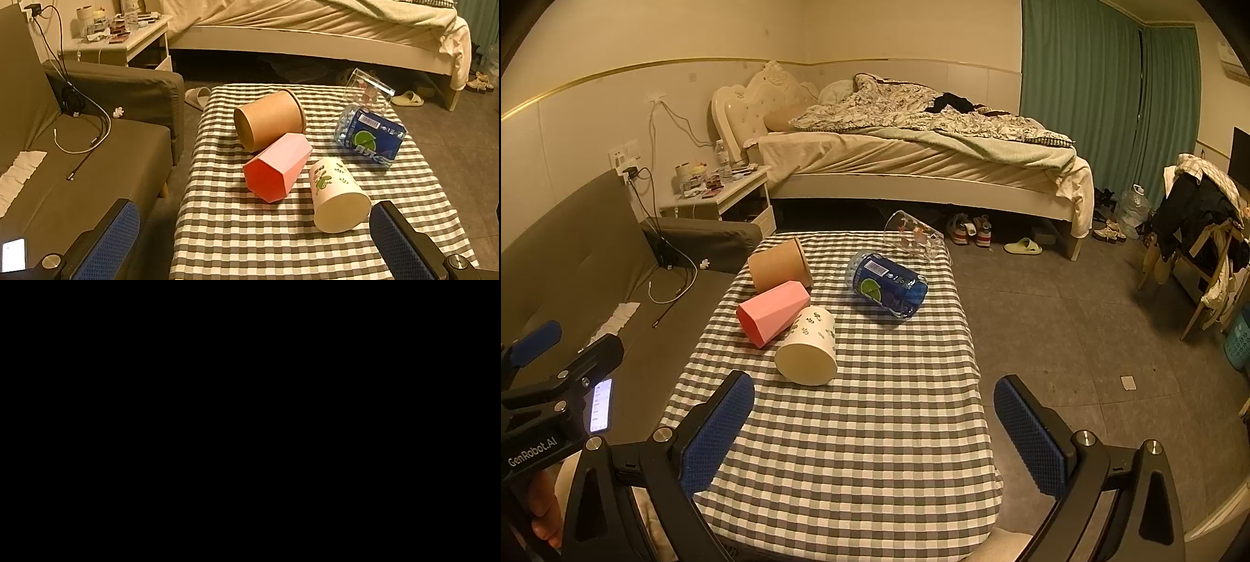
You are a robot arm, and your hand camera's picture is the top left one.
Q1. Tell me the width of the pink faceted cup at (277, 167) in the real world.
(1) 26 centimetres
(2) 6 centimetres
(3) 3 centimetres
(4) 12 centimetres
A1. 2

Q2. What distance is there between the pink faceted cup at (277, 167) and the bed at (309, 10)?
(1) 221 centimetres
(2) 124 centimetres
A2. 2

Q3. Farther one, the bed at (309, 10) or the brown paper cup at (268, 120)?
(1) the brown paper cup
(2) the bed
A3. 2

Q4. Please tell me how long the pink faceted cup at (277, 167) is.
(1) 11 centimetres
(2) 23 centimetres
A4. 1

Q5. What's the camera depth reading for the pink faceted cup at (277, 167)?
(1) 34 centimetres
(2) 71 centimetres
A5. 1

